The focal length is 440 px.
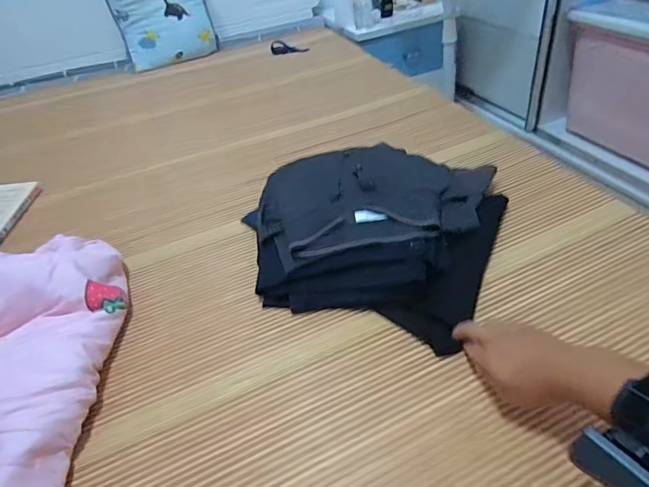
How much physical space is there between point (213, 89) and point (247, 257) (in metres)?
1.070

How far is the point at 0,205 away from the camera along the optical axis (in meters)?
0.982

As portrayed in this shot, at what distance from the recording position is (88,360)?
56.6 cm

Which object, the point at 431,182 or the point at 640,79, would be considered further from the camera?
the point at 640,79

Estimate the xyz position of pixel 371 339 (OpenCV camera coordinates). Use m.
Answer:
(0.062, 0.125, 0.574)

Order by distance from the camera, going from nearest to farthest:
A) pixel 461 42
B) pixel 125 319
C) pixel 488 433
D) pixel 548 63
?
pixel 488 433 < pixel 125 319 < pixel 548 63 < pixel 461 42

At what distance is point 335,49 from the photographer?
4.827 ft

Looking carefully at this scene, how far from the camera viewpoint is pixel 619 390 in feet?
1.105

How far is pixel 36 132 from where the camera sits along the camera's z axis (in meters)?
1.422

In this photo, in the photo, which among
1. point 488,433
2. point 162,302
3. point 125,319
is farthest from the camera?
point 162,302

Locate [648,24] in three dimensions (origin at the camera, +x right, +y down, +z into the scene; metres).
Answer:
(0.970, -0.656, 1.258)

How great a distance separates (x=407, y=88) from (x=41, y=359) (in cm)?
118.2

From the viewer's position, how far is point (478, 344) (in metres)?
0.483

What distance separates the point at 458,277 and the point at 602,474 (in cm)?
29.3

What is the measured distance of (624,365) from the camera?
0.347m

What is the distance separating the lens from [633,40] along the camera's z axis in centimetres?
133.0

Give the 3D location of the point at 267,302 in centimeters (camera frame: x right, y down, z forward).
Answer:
(-8.0, 8.4, 64.5)

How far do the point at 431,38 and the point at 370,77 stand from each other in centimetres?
39.0

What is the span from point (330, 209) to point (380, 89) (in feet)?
3.005

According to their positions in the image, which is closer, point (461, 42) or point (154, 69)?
point (154, 69)

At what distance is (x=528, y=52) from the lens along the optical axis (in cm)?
164.5

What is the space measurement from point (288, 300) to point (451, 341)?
0.764ft
